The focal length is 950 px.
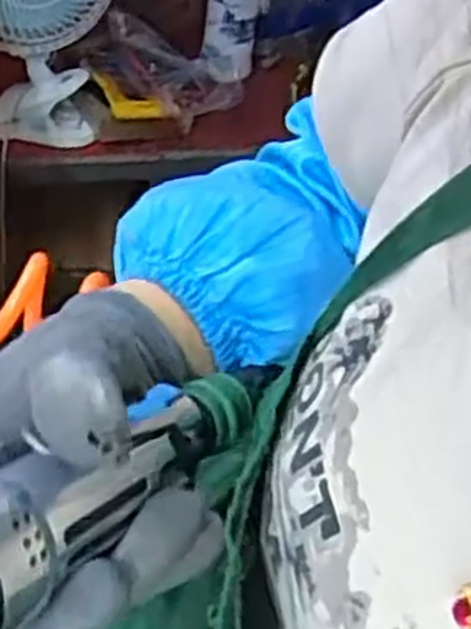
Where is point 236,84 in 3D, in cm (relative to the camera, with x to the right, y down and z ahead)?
(0.3, -30.4, 122.8)

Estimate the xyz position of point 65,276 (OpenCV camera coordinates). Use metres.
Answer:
(-0.228, -0.053, 1.271)

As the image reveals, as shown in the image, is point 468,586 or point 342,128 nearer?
point 468,586

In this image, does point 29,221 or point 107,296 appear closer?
point 107,296

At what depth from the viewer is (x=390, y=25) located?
0.364 m

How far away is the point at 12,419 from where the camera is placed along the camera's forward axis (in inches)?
11.55

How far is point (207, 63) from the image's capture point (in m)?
1.183

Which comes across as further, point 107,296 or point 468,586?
point 107,296

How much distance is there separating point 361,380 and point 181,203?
0.435ft

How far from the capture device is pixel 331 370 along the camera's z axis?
11.91 inches

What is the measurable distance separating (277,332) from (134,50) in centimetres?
87.0

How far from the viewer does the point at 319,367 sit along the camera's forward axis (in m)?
0.315

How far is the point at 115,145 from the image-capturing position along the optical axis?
1176 millimetres

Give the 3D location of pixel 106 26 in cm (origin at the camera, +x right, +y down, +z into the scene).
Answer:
(-16.3, -36.3, 115.6)

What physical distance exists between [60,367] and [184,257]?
0.126 m

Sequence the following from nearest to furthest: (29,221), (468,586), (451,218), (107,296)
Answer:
(468,586)
(451,218)
(107,296)
(29,221)

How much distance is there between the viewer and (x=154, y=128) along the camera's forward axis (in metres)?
1.185

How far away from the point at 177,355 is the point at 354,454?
3.99 inches

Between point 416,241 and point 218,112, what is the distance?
3.217 feet

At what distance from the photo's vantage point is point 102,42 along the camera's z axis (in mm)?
1161

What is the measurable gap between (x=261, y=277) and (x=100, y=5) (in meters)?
0.789

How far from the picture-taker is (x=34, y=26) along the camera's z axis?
1051 millimetres

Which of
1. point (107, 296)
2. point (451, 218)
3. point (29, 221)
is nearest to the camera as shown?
point (451, 218)
